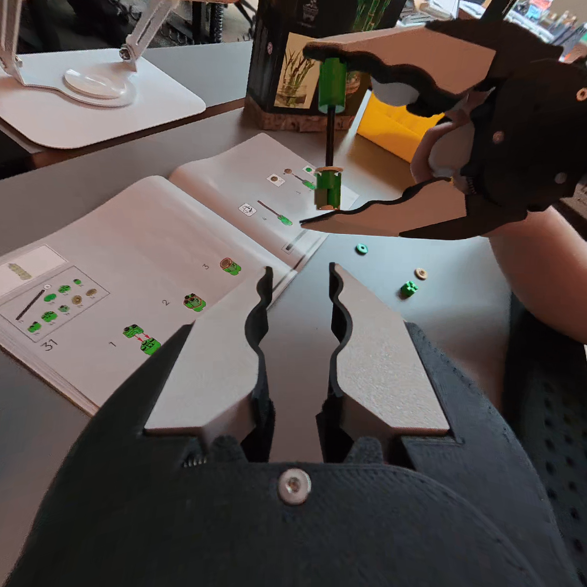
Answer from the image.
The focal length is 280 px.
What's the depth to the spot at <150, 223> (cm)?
26.2 centimetres.
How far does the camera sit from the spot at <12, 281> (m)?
0.209 metres.
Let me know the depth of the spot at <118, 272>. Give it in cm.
23.6 centimetres.
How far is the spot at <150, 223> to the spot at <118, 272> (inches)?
2.2 inches.
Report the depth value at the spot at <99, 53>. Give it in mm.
388 millimetres.
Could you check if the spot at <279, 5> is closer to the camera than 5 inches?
No.
